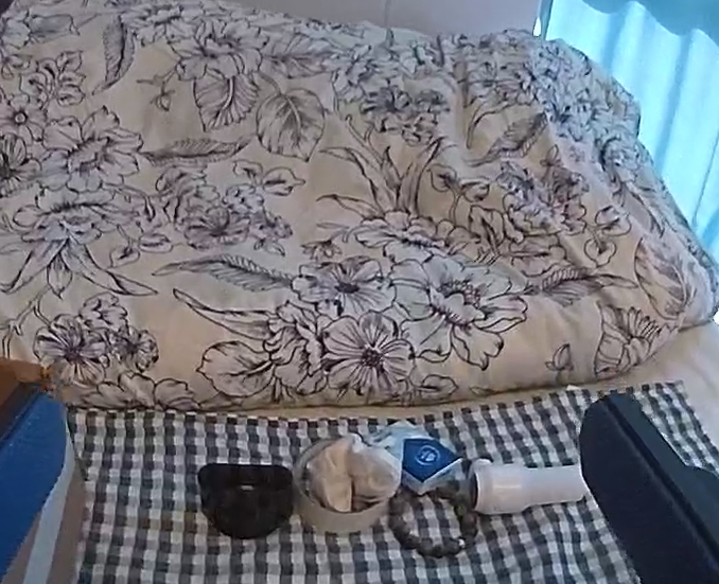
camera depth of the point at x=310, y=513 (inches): 20.0
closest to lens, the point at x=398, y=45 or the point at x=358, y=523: point at x=358, y=523
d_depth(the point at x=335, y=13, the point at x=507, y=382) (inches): 23.0
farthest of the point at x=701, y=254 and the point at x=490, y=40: point at x=490, y=40
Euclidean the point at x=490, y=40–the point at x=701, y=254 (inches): 17.2
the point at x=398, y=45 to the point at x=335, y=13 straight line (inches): 16.1
